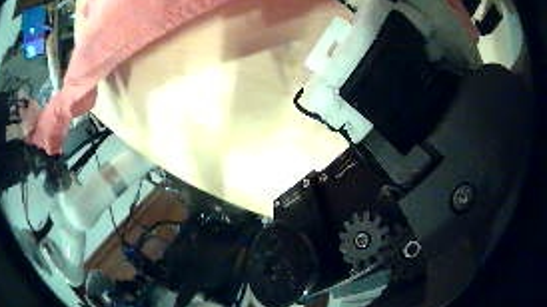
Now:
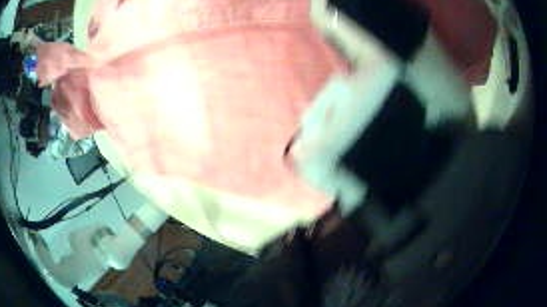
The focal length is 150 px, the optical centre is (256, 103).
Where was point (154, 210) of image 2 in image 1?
[135, 157]
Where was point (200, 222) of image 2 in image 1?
[183, 149]
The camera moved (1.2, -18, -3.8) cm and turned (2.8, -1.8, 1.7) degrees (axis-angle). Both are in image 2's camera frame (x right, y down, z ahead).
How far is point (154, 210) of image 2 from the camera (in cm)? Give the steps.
In image 1: (135, 157)
Lens distortion: too large to triangulate
Estimated depth ≈ 36.4 cm
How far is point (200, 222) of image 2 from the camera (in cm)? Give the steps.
In image 1: (183, 149)
Lens distortion: too large to triangulate
Estimated depth ≈ 27.7 cm
